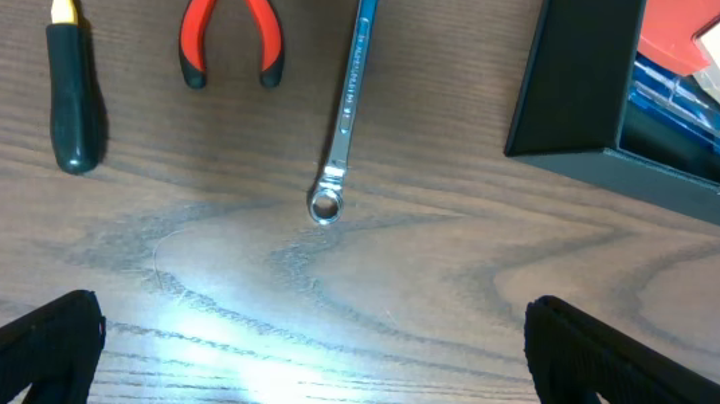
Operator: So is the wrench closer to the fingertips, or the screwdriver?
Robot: wrench
